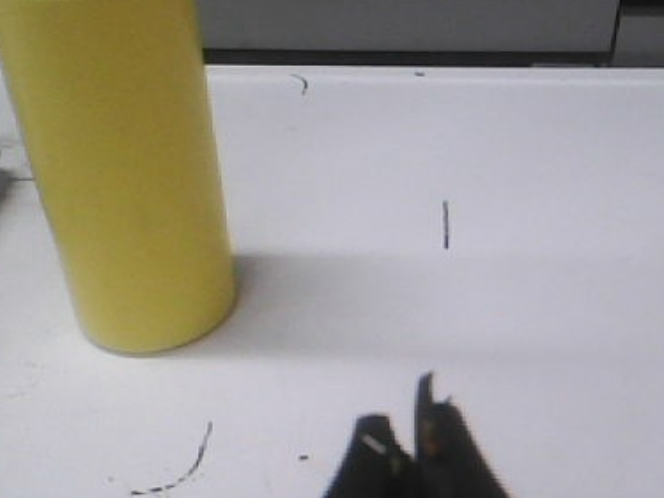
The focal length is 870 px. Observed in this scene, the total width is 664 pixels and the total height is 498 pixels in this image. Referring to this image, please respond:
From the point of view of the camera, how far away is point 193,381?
319mm

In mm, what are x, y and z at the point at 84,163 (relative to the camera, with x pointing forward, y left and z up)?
(277, 76, 26)

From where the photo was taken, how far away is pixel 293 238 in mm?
389

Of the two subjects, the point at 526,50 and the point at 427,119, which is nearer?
the point at 427,119

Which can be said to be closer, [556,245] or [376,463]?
[376,463]

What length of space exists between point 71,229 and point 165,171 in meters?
0.04

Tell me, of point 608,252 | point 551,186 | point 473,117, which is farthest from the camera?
point 473,117

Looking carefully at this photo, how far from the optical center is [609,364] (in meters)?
0.32

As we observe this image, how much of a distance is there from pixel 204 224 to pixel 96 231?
39mm

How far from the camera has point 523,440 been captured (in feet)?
0.95

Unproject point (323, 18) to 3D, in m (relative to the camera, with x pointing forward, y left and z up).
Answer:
(0.521, 0.005, 0.137)

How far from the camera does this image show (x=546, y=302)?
346 millimetres

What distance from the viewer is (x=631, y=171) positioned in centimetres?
42.2

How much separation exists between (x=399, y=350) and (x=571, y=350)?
0.212 feet

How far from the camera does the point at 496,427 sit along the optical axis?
0.29 meters

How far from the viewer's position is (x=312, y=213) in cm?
40.5

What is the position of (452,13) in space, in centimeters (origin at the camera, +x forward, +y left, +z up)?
(51.2, -7.1, 13.9)

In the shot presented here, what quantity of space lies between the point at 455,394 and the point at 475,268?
0.241 feet

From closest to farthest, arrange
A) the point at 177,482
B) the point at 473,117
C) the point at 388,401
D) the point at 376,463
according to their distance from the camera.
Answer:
the point at 376,463 → the point at 177,482 → the point at 388,401 → the point at 473,117

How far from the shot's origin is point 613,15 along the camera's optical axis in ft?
1.66

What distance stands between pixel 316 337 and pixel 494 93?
8.80 inches

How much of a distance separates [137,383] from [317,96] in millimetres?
231

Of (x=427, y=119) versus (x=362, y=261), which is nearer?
(x=362, y=261)
